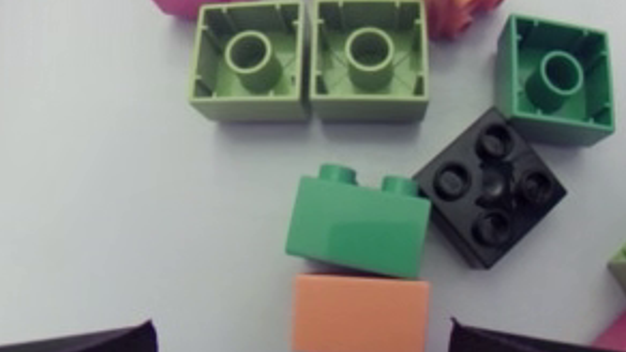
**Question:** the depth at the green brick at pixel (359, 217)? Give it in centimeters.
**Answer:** approximately 11.2 centimeters

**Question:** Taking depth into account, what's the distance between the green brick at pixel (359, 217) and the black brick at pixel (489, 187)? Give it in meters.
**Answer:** approximately 0.038 meters

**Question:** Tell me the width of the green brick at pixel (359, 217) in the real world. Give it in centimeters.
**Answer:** approximately 1.9 centimeters

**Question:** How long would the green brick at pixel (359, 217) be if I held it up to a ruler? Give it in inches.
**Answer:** approximately 1.2 inches

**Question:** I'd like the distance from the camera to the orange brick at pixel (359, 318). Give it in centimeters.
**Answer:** approximately 10.9 centimeters

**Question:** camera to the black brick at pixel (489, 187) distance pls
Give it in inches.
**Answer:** approximately 4.8 inches

